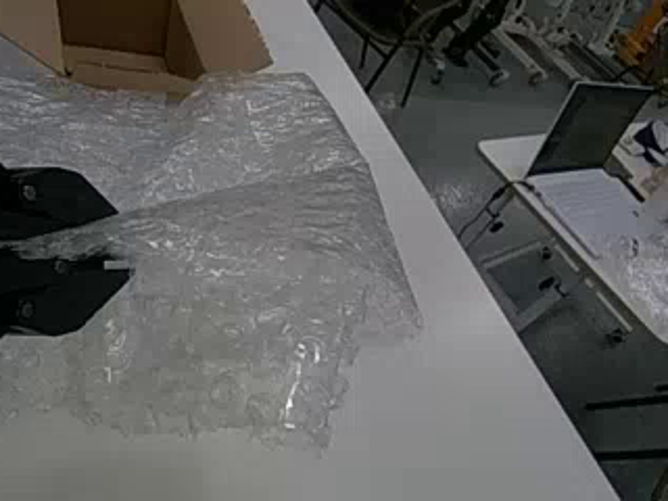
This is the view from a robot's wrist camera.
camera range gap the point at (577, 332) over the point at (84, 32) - 134.8 cm.
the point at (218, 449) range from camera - 37.7 cm.
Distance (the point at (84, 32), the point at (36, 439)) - 53.7 cm.
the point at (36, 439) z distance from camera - 33.4 cm.
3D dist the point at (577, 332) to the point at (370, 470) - 184.3 cm.
